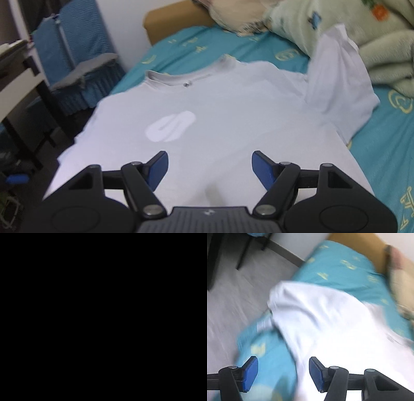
Given point (x=370, y=392) and point (x=279, y=324), the farther one from the lens is point (x=279, y=324).
In camera coordinates, point (x=310, y=285) has a depth of 16.8 inches.
Judging by eye, point (x=286, y=244) is 46.1 inches from the camera.
The scene depth at point (x=250, y=352) is 10.6 inches.
Of point (x=276, y=394) and point (x=293, y=359), nearest the camera position is point (x=276, y=394).
The Euclidean distance from point (x=370, y=392) to point (x=286, y=244) measures 49.7 inches.
